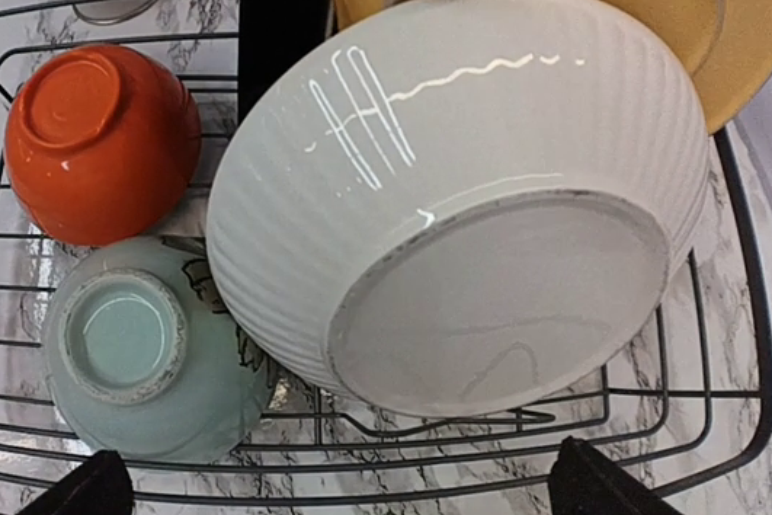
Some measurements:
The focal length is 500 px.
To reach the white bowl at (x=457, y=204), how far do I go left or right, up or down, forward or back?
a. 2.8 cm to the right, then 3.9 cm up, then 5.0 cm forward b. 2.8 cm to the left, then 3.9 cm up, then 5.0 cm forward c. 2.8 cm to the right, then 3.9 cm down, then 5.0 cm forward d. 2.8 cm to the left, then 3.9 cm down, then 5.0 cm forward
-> a
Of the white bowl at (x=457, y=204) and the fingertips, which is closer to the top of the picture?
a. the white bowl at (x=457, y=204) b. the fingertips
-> a
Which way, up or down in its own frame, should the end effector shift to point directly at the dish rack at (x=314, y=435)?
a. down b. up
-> a
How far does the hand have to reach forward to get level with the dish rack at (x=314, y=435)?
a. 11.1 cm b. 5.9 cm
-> a
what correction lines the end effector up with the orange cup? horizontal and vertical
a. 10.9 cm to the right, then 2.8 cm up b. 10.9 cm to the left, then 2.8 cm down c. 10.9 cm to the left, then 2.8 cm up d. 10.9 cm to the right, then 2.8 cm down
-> c
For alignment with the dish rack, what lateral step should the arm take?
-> 1.3 cm to the left
